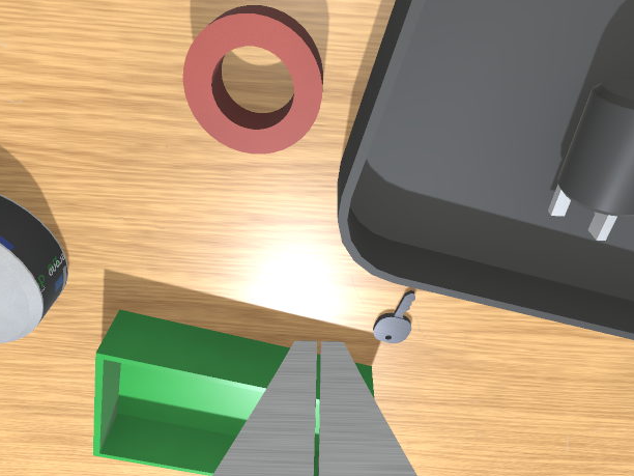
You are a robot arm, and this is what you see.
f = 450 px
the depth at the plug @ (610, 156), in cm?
I'd say 16.8 centimetres.
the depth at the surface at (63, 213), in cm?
I'd say 23.3 centimetres.
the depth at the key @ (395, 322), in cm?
I'd say 26.6 centimetres.
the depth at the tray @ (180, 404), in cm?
I'd say 32.1 centimetres.
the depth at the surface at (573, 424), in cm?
I'd say 32.7 centimetres.
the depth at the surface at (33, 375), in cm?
I'd say 31.2 centimetres.
